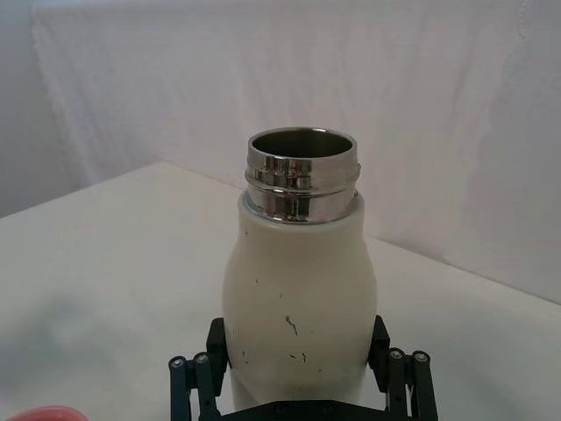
Depth estimate for the spot at <421, 89>, please.
roughly 356 mm
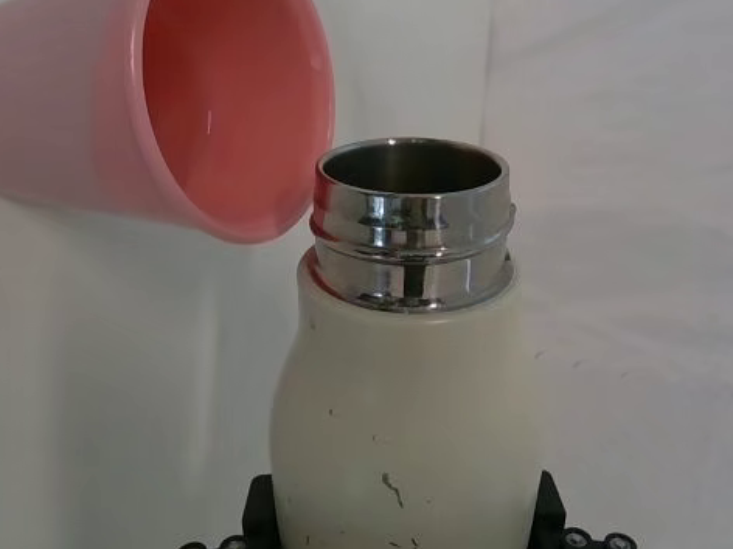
Depth estimate for the spot at <637, 186>, please.
roughly 470 mm
